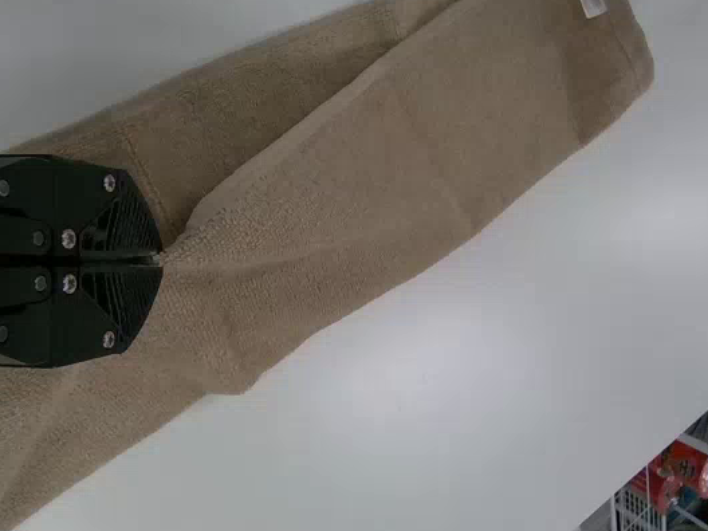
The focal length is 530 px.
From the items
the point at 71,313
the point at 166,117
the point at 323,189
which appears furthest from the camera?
the point at 323,189

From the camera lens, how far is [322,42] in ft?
1.02

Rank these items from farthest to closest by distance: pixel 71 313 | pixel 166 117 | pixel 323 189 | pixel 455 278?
pixel 455 278 > pixel 323 189 > pixel 166 117 > pixel 71 313

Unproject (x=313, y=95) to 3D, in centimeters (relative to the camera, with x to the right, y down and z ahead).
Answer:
(-2.5, -10.2, 31.5)

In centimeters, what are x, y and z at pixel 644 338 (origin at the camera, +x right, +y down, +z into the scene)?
(31.8, 8.0, 58.7)

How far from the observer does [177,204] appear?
0.923 feet

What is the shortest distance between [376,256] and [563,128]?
0.20 m

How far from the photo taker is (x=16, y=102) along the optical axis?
24.0 cm

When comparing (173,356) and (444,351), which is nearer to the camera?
(173,356)

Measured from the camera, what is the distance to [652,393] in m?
0.62

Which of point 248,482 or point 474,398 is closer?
point 248,482

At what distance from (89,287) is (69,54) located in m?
0.16

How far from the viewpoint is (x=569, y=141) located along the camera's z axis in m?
0.44

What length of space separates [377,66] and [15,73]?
0.20 meters

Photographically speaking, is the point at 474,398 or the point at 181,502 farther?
the point at 474,398

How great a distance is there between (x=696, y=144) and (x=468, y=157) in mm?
332

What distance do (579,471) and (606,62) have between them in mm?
414

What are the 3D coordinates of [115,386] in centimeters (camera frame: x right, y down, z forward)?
(-12.9, 6.6, 28.1)

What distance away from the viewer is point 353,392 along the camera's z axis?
0.39m

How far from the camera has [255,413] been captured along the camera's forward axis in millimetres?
344

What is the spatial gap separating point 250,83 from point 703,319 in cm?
62.6

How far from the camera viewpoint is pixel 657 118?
1.691 ft

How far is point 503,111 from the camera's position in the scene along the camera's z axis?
0.40 metres
